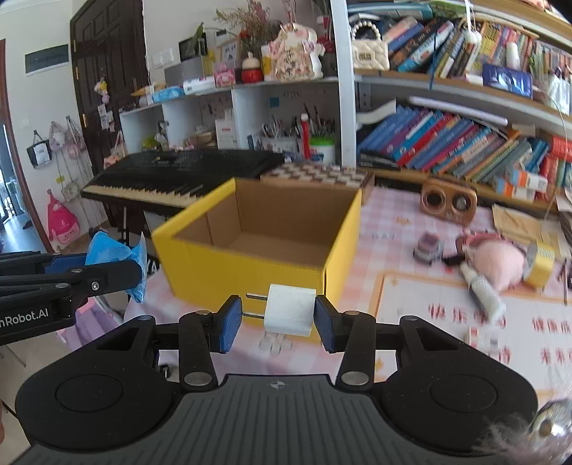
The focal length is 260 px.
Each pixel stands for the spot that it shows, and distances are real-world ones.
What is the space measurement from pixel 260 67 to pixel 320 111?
299 mm

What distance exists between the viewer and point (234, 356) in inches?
12.69

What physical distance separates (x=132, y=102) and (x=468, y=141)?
181.4 cm

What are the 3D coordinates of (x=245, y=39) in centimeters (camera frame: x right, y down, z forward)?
(-11.8, -77.9, 83.7)

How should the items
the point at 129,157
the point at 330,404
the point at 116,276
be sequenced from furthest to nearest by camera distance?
the point at 129,157, the point at 116,276, the point at 330,404

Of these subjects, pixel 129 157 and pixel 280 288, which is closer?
pixel 280 288

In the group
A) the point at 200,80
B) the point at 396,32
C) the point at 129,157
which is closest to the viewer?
the point at 396,32

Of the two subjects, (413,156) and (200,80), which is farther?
(200,80)

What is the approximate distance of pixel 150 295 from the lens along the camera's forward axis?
0.406 metres

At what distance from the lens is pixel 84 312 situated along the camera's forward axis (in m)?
0.800

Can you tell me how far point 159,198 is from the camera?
0.758 meters

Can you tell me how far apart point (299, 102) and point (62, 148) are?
2146mm

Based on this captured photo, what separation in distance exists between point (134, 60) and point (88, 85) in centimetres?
76.7

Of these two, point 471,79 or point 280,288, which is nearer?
point 280,288

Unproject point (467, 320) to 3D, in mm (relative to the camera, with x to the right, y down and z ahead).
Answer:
(273, 118, 296)

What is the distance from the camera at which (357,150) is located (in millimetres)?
751

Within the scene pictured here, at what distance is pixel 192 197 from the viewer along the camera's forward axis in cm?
72.0

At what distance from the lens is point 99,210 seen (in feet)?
7.315

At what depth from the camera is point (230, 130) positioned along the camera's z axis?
3.195 feet

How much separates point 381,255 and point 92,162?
257.6 centimetres

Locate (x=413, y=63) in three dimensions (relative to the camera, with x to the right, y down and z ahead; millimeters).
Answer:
(376, -476, 544)

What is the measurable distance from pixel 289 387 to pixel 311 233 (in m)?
0.434

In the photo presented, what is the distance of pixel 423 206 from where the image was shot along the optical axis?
55.6 cm
